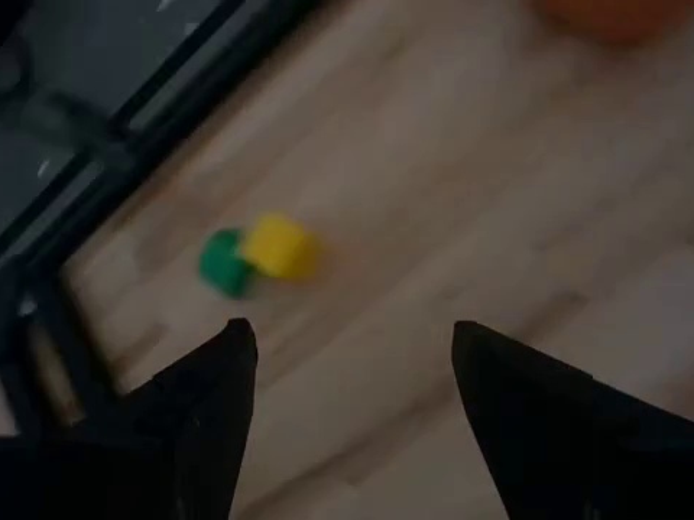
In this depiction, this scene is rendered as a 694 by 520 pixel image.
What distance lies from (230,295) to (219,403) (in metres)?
0.22

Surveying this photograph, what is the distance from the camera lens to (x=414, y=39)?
285 millimetres

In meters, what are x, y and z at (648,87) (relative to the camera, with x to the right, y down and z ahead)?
(0.149, -0.086, 0.241)

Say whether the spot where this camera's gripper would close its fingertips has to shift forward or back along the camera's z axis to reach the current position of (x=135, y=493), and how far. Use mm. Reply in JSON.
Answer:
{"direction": "back", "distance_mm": 62}

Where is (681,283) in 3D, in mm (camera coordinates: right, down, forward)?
(152, 11, 221)

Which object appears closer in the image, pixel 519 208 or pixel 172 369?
pixel 172 369

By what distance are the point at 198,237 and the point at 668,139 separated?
0.27m

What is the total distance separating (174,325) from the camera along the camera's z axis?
30.0 centimetres

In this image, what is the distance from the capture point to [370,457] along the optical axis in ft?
0.81

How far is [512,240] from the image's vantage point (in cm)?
24.7

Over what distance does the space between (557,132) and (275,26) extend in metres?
0.19

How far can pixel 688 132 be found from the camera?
23.2 cm

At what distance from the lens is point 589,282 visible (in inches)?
9.15

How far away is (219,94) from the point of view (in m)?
0.32

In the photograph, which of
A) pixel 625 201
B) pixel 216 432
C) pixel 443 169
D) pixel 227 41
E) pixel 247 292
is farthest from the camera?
pixel 227 41

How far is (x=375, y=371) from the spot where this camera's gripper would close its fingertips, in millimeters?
151

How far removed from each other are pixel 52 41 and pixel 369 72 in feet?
5.76

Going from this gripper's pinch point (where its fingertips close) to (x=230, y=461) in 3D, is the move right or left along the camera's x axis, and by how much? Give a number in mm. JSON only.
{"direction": "left", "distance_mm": 25}

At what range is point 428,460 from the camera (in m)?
0.24

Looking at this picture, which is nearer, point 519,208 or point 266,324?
point 519,208

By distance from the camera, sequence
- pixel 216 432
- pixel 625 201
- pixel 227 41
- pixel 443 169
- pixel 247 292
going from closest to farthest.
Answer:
1. pixel 216 432
2. pixel 625 201
3. pixel 443 169
4. pixel 247 292
5. pixel 227 41

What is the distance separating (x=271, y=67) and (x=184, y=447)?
0.30m

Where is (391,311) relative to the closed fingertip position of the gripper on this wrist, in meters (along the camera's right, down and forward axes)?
(0.020, 0.008, 0.149)

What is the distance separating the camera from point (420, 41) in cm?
28.4

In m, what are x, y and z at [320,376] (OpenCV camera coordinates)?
(-0.015, 0.066, 0.264)

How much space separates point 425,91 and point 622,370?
178 mm
